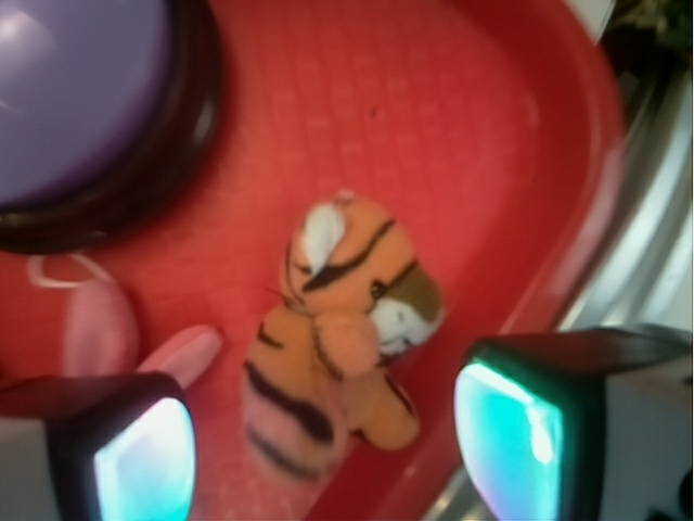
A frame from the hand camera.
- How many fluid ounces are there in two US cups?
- There are 16 US fluid ounces in two US cups.
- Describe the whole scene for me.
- A small plush toy with stripes lies in a tray, near a round object with a dark rim and a pink item with a pale loop. Two gripper fingers with glowing blue-green pads reach in from the bottom of the view. Part of a shiny metallic surface shows beyond the tray's edge.
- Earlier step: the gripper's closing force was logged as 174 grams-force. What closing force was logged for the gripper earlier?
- 174 grams-force
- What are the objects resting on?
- They are resting on a red tray with a textured surface.
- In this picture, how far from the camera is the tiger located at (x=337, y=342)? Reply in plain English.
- I'd estimate 64 mm.
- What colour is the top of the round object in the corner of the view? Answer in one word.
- Purple
